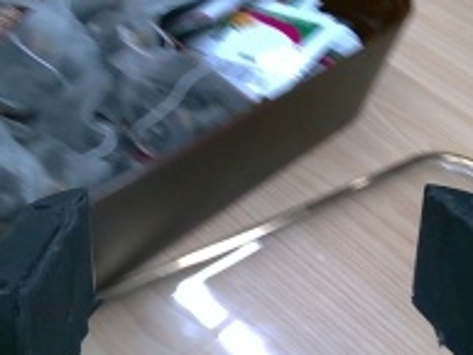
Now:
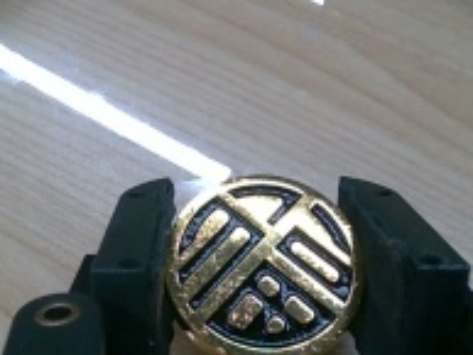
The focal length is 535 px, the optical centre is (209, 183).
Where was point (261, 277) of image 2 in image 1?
out of view
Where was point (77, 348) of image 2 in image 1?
on the gripper
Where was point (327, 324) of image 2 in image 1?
out of view
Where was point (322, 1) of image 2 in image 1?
out of view
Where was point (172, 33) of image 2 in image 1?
hidden
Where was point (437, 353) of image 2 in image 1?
on the gripper
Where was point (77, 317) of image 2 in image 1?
on the gripper
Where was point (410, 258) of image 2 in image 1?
on the gripper
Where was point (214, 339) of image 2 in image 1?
out of view
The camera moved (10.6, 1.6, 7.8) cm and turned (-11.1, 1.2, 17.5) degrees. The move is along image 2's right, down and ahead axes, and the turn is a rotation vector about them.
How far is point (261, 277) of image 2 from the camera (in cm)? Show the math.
Same point in image 1: out of view, so can't triangulate
Depth by eye ~ 8.2 cm
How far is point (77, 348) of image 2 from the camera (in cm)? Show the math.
Same point in image 1: it moves with the camera, so can't triangulate
Depth by eye ~ 6.0 cm
